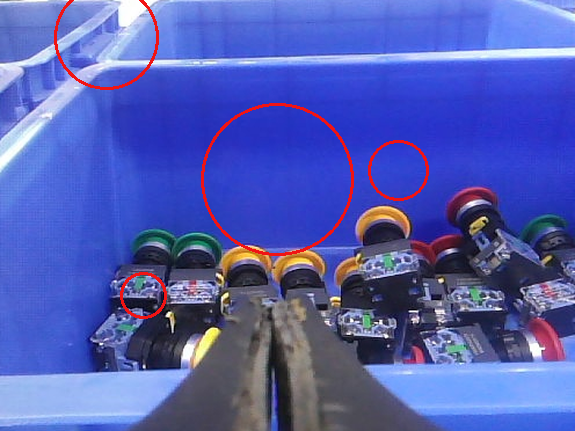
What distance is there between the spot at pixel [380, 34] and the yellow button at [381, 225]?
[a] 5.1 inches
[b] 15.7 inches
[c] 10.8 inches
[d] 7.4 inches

[b]

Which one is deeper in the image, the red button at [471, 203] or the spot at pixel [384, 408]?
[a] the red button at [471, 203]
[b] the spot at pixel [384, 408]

[a]

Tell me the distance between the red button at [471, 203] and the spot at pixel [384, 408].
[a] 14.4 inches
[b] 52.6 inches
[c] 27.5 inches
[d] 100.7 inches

[a]

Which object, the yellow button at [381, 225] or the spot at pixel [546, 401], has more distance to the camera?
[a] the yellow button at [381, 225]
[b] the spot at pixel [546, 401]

[a]

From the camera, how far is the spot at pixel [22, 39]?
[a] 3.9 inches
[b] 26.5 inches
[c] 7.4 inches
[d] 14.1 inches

[b]

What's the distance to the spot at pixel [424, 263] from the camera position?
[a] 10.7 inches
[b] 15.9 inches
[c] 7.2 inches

[b]

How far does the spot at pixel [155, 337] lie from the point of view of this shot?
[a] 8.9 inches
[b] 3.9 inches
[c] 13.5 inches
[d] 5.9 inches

[c]

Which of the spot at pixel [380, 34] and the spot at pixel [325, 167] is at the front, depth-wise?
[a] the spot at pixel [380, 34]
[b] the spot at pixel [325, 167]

[b]

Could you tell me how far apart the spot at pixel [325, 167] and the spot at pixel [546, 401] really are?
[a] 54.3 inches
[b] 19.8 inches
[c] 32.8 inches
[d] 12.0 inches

[d]

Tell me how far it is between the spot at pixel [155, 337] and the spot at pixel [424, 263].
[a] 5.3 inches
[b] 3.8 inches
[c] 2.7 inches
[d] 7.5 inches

[d]

